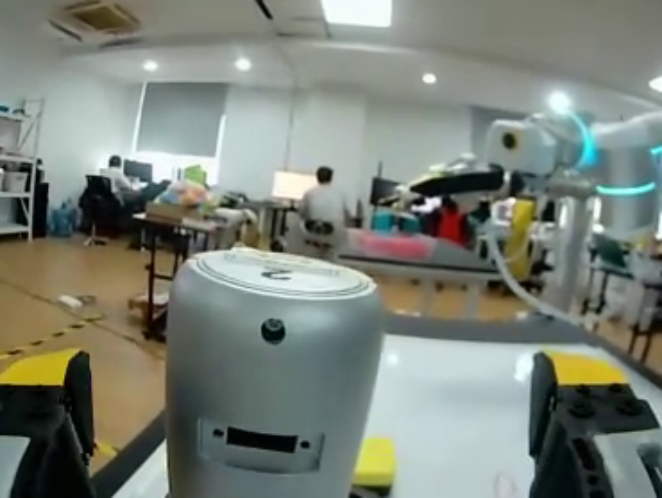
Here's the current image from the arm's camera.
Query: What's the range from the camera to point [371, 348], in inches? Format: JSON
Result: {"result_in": 3.0}
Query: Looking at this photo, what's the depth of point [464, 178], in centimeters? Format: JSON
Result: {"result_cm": 47.4}
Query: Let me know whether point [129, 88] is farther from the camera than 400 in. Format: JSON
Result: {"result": false}
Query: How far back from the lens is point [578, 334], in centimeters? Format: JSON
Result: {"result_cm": 64.2}
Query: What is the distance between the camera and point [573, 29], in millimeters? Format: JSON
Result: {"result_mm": 2387}
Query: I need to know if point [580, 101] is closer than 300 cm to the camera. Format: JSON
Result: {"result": false}
